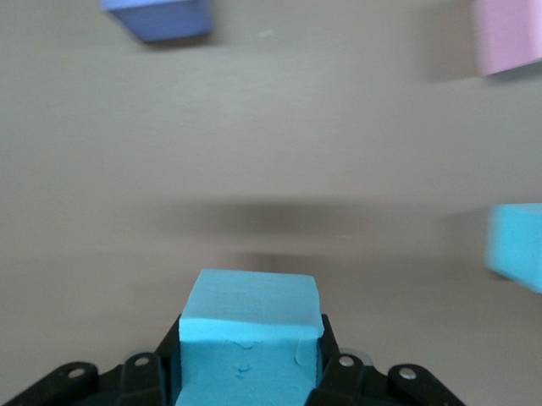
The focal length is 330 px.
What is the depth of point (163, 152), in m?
0.268
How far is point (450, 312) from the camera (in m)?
0.305
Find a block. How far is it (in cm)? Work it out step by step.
Pixel: (251, 327)
Edge pixels: (180, 336), (317, 341)
Span in pixels = sqrt((317 - 180)**2 + (341 - 336)**2) = 137 px
Physical span ~ 5.6 cm
Depth = focal length * physical span / span in pixels = 330 * 5.6 / 137 = 13.5 cm
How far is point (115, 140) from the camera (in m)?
0.265
